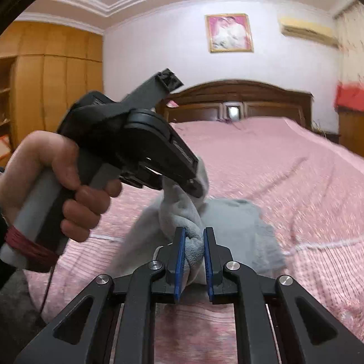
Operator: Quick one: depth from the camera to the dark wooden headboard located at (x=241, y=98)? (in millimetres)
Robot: 1803 millimetres
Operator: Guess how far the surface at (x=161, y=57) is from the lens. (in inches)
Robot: 75.6 inches
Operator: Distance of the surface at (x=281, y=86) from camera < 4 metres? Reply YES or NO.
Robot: YES
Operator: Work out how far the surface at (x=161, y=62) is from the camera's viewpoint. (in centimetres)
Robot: 194.6 centimetres
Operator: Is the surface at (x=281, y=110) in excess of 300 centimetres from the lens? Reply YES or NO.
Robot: NO
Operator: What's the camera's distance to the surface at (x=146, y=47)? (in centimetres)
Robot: 190.3 centimetres
